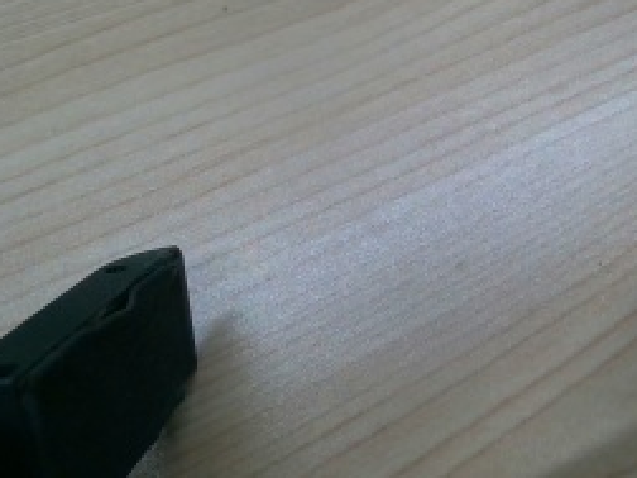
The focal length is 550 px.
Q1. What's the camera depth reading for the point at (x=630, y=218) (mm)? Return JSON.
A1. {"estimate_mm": 102}

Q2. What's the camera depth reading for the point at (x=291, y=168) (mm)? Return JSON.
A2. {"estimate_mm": 117}

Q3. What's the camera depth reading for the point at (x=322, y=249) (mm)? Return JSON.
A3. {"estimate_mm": 108}

